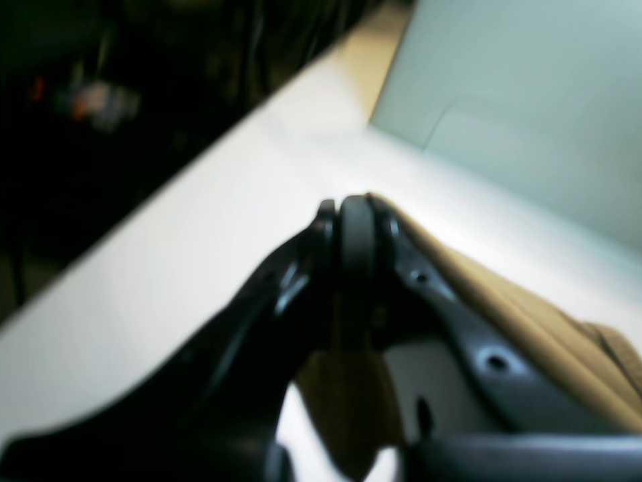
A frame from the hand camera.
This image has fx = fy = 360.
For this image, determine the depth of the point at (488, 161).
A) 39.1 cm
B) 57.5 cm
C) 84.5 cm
B
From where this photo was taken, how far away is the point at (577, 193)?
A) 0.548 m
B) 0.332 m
A
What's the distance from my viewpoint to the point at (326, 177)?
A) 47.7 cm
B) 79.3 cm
A
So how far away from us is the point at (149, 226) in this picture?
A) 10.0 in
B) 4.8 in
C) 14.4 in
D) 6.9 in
C
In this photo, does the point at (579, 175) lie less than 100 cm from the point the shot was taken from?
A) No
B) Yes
B
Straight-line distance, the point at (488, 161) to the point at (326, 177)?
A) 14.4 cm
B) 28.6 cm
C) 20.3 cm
B
